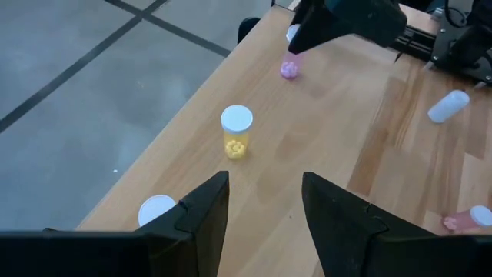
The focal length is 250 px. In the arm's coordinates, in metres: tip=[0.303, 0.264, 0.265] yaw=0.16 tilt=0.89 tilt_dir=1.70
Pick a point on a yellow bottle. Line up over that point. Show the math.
Yellow bottle: pixel (236, 118)
Where the gripper would land: (254, 237)
Gap right in the picture ≈ -0.017 m
Gap up in the picture ≈ 0.082 m
Picture right, in the arm's axes = (cos(yaw), sin(yaw)) = (cos(0.16), sin(0.16)) = (0.987, 0.159)
Picture up, in the arm's axes = (-sin(yaw), cos(yaw)) = (-0.159, 0.987)
Move = gap right × picture right + gap up × picture up = -0.017 × (0.987, 0.159) + 0.082 × (-0.159, 0.987) = (-0.030, 0.078) m
New position = tip + move = (0.303, 0.264) + (-0.030, 0.078) = (0.273, 0.342) m
Distance to move = √((-0.030)² + 0.078²) = 0.084 m
Lined up before moving (within 0.02 m)? 0.084 ≥ 0.02, so no
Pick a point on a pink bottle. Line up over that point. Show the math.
Pink bottle: pixel (475, 218)
Where the gripper would land: (254, 237)
Gap right in the picture ≈ 0.301 m
Gap up in the picture ≈ 0.042 m
Picture right, in the arm's axes = (cos(yaw), sin(yaw)) = (cos(0.16), sin(0.16)) = (0.987, 0.159)
Picture up, in the arm's axes = (-sin(yaw), cos(yaw)) = (-0.159, 0.987)
Move = gap right × picture right + gap up × picture up = 0.301 × (0.987, 0.159) + 0.042 × (-0.159, 0.987) = (0.290, 0.089) m
New position = tip + move = (0.303, 0.264) + (0.290, 0.089) = (0.593, 0.353) m
Distance to move = √(0.290² + 0.089²) = 0.303 m
Lined up before moving (within 0.02 m)? 0.303 ≥ 0.02, so no
